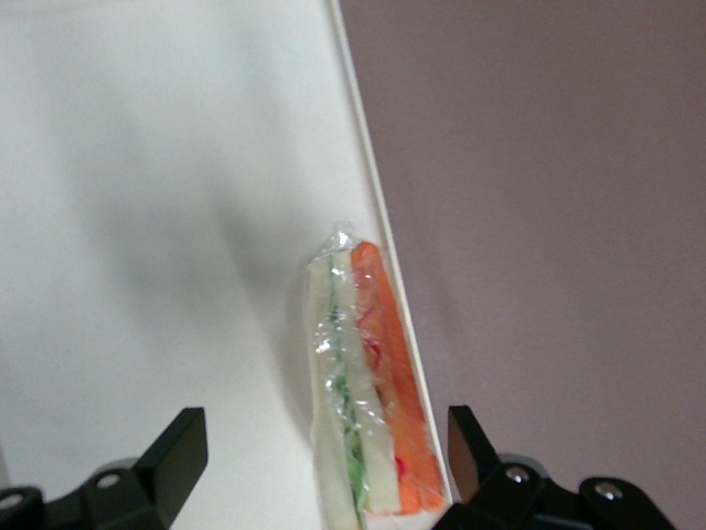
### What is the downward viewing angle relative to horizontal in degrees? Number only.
85

